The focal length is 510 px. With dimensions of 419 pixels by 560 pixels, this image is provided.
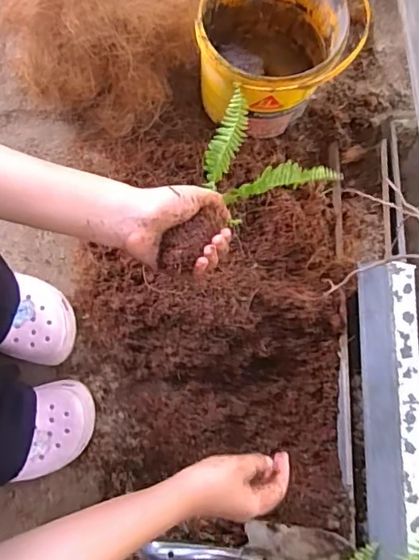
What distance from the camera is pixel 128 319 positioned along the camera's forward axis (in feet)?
2.319

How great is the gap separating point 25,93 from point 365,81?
0.540 meters

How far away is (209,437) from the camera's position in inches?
27.95

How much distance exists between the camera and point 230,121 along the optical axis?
1.931 ft

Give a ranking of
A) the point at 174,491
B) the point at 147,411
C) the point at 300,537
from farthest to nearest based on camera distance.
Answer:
the point at 147,411
the point at 300,537
the point at 174,491

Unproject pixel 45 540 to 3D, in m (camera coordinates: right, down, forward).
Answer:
(-0.145, 0.225, 0.466)

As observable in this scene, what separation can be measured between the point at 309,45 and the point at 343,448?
1.829ft

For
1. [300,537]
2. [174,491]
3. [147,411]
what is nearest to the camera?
[174,491]

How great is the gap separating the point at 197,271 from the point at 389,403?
330 mm

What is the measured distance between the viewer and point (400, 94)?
78.8 cm

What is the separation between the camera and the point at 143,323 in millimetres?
701

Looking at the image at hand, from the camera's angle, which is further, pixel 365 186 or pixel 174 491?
pixel 365 186

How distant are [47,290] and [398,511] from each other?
511 millimetres

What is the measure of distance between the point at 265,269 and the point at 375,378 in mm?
193

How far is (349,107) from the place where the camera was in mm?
772

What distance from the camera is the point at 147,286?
689 millimetres

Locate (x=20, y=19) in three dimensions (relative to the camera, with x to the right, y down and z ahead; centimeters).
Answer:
(-25.3, -34.7, 63.1)

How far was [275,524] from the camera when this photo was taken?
0.663 m

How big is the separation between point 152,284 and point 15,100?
38.6 centimetres

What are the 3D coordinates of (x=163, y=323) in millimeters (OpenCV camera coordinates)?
(-63, 57, 694)

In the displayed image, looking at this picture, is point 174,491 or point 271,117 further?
point 271,117

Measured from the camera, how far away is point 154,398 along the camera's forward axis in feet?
2.396
